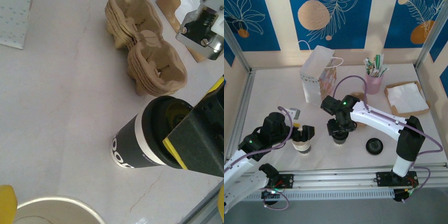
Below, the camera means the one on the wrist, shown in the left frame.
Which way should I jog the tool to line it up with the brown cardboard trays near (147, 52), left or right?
right

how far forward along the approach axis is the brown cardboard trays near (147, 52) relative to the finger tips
323 millimeters

